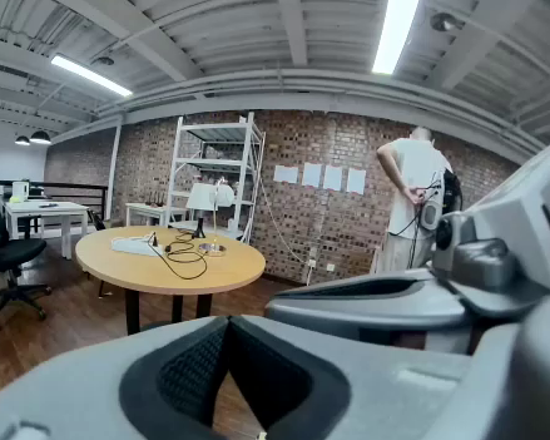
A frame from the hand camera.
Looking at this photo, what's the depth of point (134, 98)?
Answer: around 2.36m
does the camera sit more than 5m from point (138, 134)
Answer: no
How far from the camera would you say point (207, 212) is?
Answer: around 2.77m
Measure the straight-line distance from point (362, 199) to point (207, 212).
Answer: around 2.19m
